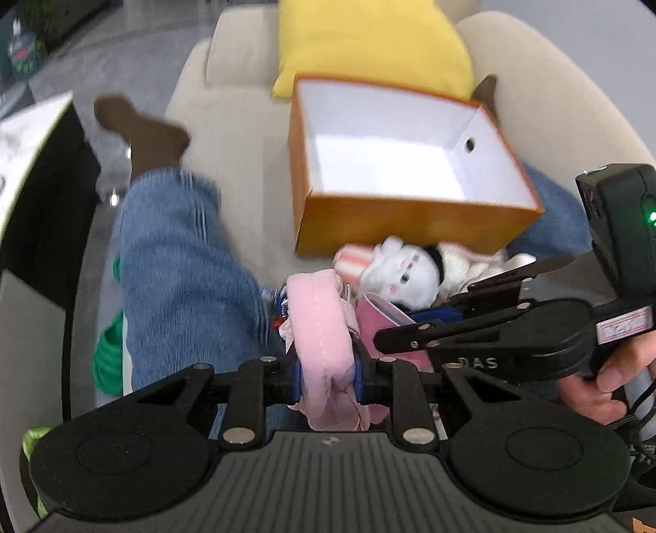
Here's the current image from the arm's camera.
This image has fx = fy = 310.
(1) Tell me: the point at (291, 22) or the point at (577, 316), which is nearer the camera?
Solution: the point at (577, 316)
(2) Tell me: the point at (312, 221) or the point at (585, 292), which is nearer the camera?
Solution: the point at (585, 292)
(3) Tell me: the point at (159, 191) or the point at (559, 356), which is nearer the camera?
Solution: the point at (559, 356)
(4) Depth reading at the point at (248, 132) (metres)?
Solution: 0.428 m
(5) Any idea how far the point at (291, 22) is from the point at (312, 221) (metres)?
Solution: 0.381 m
